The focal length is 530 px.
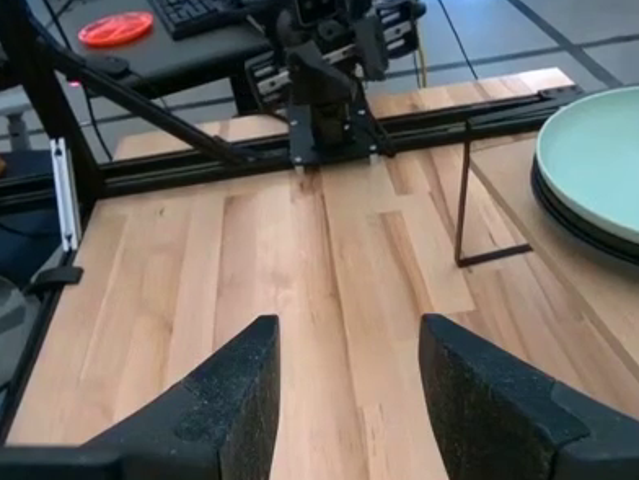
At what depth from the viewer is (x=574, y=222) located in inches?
14.07

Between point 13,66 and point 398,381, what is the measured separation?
0.581 metres

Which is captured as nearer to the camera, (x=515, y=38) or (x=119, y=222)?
(x=119, y=222)

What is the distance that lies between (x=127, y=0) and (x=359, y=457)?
4.048 feet

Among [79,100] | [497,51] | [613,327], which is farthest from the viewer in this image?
[497,51]

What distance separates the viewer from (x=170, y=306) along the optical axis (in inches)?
23.24

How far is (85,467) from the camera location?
34 millimetres

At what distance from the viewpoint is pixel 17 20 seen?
0.603 m

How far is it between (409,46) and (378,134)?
203 mm

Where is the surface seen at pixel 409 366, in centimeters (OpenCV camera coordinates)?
(8.4, 11.9, 49.6)

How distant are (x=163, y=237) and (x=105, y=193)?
0.505ft

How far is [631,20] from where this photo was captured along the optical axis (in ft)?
9.660

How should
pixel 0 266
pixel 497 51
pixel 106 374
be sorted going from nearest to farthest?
pixel 106 374 → pixel 0 266 → pixel 497 51

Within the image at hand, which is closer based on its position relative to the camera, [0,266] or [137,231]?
[137,231]

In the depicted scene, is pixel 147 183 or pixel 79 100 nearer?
pixel 147 183

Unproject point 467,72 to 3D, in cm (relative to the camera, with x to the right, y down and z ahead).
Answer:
(74.2, -84.2, 268.3)

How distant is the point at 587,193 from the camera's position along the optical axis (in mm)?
379

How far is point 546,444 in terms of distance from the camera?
0.201 feet

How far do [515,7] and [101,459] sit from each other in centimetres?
374.3

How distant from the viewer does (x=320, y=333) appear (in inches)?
21.20

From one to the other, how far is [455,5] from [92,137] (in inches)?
121.66

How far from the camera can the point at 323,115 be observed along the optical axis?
73.0cm

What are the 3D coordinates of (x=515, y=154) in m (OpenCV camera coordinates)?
(0.176, -0.077, 0.478)
